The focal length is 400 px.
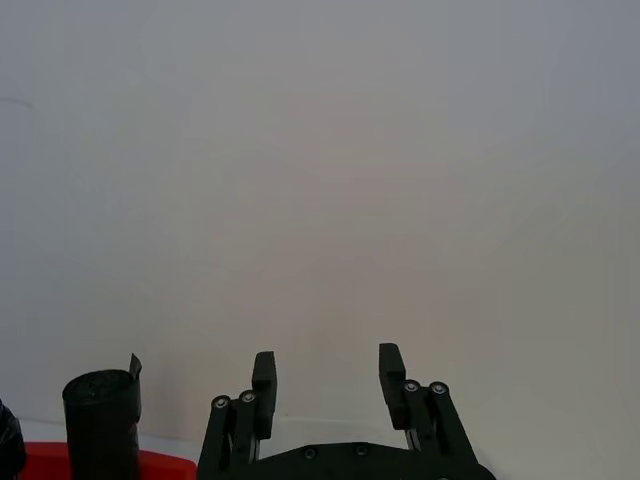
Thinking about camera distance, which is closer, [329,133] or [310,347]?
[329,133]

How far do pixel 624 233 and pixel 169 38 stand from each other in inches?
16.08

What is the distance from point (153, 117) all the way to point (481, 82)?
26.5 cm

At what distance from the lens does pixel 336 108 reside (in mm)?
315

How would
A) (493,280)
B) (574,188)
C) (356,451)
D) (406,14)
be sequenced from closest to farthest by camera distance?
(356,451), (406,14), (574,188), (493,280)

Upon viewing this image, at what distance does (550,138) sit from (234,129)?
25.5 centimetres

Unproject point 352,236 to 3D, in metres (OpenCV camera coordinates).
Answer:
(0.030, -0.004, 0.350)

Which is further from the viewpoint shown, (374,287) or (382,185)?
(374,287)

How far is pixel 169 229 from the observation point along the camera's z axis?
1.176ft

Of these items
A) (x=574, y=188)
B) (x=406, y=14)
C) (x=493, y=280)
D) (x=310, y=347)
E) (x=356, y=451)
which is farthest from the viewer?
(x=310, y=347)

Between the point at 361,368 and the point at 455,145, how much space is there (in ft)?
0.76

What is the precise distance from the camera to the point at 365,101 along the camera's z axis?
1.023 feet

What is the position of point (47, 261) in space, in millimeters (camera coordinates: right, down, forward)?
(-261, 20, 376)

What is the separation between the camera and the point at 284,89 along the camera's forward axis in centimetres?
31.3

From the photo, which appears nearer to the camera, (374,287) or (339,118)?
(339,118)

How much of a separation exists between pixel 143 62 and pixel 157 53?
0.046 ft

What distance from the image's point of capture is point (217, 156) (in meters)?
0.33

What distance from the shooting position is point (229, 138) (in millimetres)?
329

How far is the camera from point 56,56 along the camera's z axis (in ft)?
1.03

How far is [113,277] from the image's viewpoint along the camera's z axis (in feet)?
1.24

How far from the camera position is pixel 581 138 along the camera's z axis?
30.9cm

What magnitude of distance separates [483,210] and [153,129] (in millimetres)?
288

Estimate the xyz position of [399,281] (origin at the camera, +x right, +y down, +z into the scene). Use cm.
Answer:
(7.5, 3.8, 36.2)
